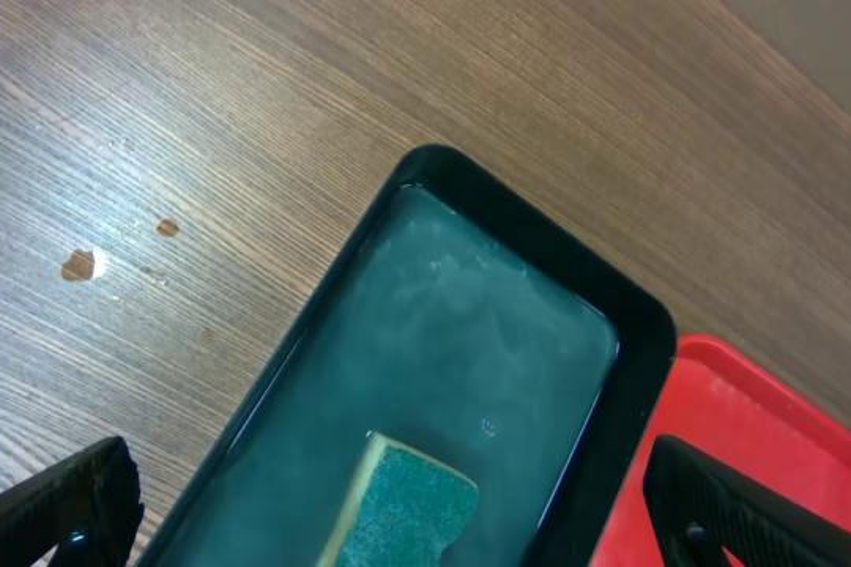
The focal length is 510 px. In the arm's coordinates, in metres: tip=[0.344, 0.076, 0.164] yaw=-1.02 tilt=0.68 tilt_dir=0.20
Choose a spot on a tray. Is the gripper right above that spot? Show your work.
Tray: at (728, 408)
Spot straight below the gripper: (300, 408)
Gap right in the image ≈ 0.277 m
Gap up in the image ≈ -0.004 m
Image right, in the arm's axes = (cos(yaw), sin(yaw)) = (cos(-1.02), sin(-1.02)) = (0.523, -0.852)
Image up, in the arm's axes = (-sin(yaw), cos(yaw)) = (0.852, 0.523)
Move = gap right × image right + gap up × image up = 0.277 × (0.523, -0.852) + (-0.004) × (0.852, 0.523) = (0.141, -0.238) m
Target = tip + move = (0.344, 0.076) + (0.141, -0.238) = (0.485, -0.162) m
Length of the move = √(0.141² + (-0.238)²) = 0.277 m
Lined up (within 0.02 m)? 0.277 ≥ 0.02, so no
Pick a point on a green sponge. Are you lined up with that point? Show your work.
Green sponge: at (410, 501)
Spot straight below the gripper: (300, 408)
Gap right in the image ≈ 0.051 m
Gap up in the image ≈ -0.042 m
Image right, in the arm's axes = (cos(yaw), sin(yaw)) = (cos(-1.02), sin(-1.02)) = (0.523, -0.852)
Image up, in the arm's axes = (-sin(yaw), cos(yaw)) = (0.852, 0.523)
Move = gap right × image right + gap up × image up = 0.051 × (0.523, -0.852) + (-0.042) × (0.852, 0.523) = (-0.009, -0.065) m
Target = tip + move = (0.344, 0.076) + (-0.009, -0.065) = (0.335, 0.011) m
Length of the move = √((-0.009)² + (-0.065)²) = 0.066 m
Lined up (within 0.02 m)? 0.066 ≥ 0.02, so no
